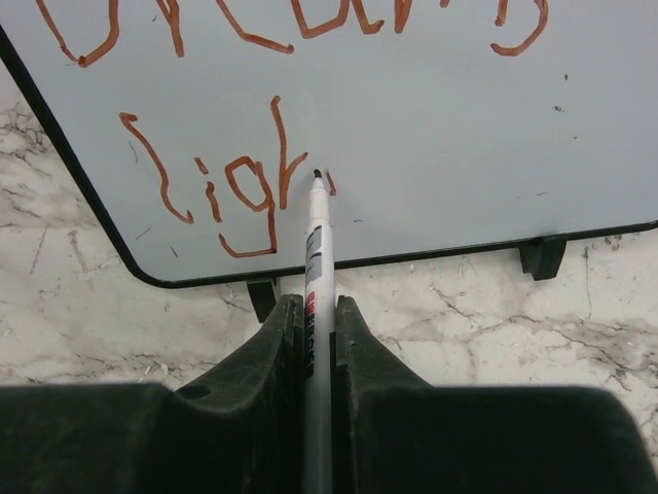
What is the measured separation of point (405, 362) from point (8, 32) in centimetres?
23.3

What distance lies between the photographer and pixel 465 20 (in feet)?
0.522

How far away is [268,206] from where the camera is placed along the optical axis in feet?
0.693

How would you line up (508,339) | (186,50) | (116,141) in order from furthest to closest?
(508,339) → (116,141) → (186,50)

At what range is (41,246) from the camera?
26.8 centimetres

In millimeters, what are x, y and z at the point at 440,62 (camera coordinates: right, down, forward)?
(43, -70, 169)

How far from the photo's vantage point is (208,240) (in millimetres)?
222

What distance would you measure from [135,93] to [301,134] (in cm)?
6.5

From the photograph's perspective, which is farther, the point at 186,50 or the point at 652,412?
the point at 652,412

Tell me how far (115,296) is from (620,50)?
0.913 ft

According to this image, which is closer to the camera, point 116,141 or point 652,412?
point 116,141

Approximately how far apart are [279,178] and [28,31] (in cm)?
10.2

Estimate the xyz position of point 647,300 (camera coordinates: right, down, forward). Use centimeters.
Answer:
(19.3, 3.2, 26.3)

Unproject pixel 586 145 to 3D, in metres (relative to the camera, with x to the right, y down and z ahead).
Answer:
(0.118, -0.046, 0.200)

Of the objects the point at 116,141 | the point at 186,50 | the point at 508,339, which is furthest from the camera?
the point at 508,339

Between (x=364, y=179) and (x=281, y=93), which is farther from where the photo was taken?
(x=364, y=179)

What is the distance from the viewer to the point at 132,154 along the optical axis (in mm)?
187

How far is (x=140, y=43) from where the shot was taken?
0.157m

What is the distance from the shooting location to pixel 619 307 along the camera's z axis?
0.262 metres

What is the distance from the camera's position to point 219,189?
20.2 cm

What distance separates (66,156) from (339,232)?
4.90 inches

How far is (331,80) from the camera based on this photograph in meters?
0.171

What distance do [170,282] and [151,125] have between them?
0.093m
